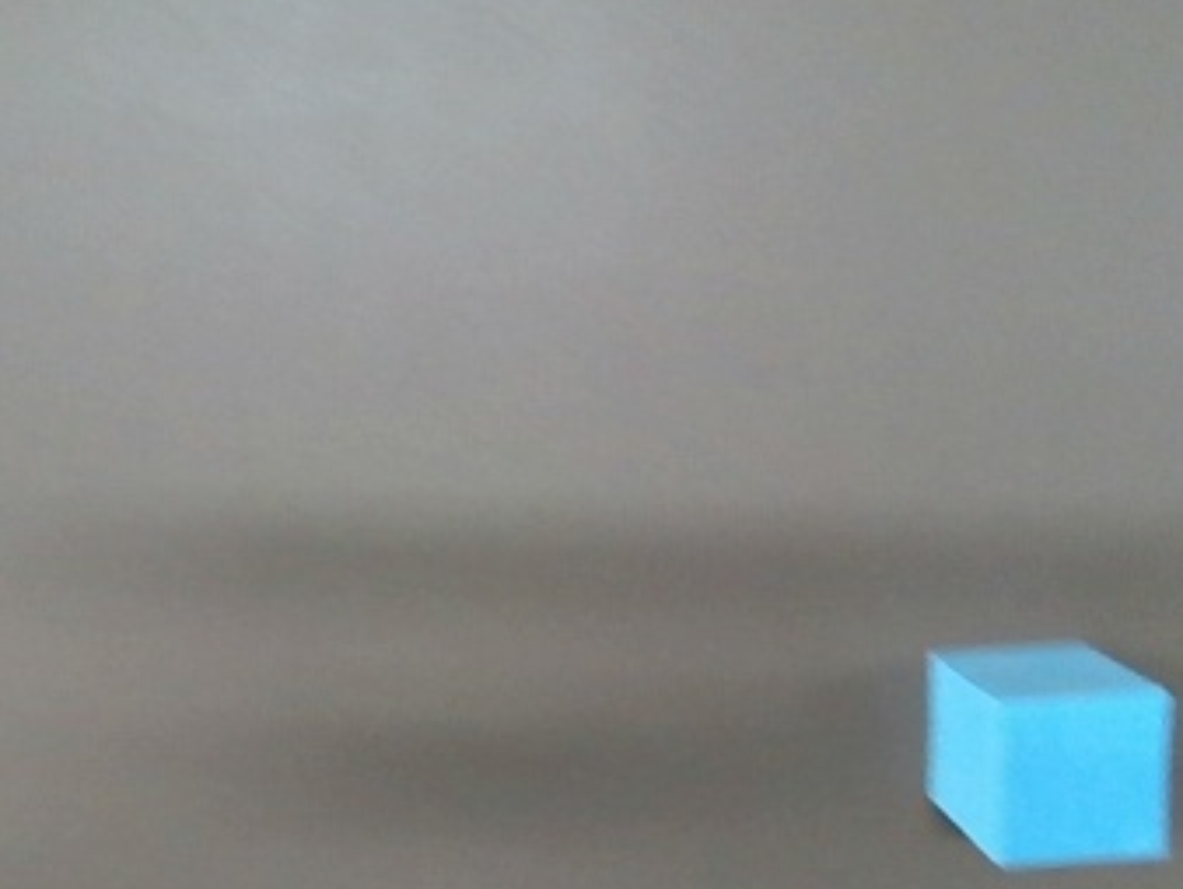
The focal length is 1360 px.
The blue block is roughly 8 cm across.
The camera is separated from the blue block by 45 cm.
